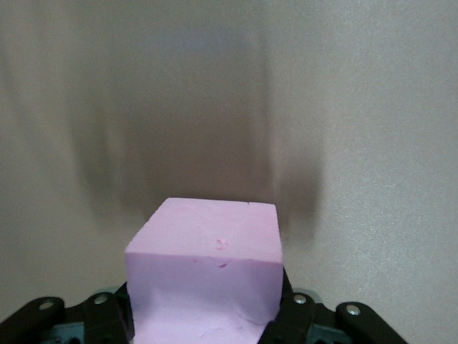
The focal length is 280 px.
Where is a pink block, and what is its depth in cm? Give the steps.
Location: (204, 264)
Edge pixels: (127, 271), (282, 271)
Size in pixels = 282 − 127 = 155 px
Real size ≈ 6.4 cm
Depth = focal length × real size ÷ size in pixels = 280 × 6.4 ÷ 155 = 11.6 cm
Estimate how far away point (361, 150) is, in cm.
14.3
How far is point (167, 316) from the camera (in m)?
0.118
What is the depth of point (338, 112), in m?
0.142
